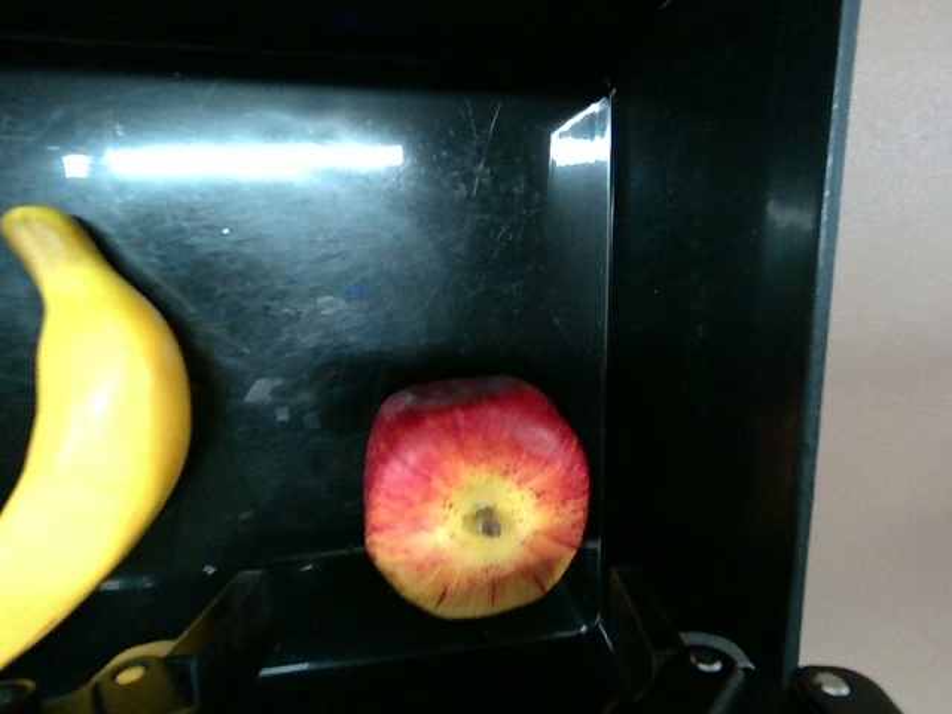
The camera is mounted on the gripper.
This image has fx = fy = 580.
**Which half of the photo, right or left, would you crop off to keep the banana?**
right

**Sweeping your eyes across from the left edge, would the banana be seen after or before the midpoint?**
before

